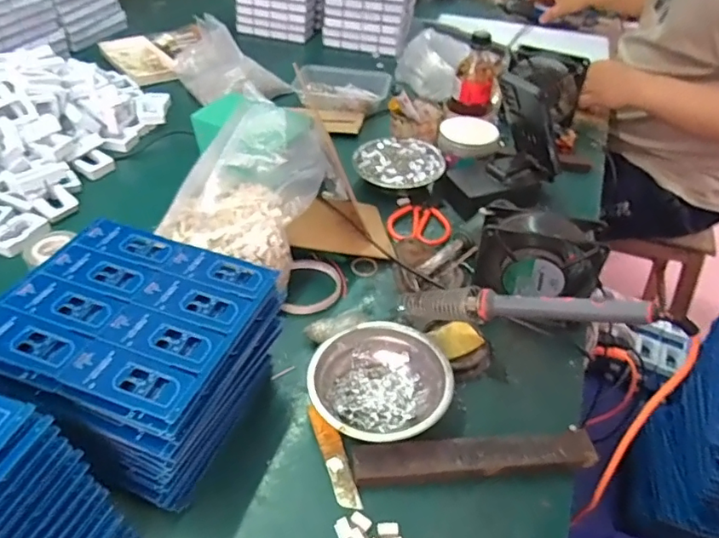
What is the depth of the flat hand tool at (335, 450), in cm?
46.7
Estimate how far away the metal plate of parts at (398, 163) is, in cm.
77.4
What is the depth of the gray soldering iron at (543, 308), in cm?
46.2
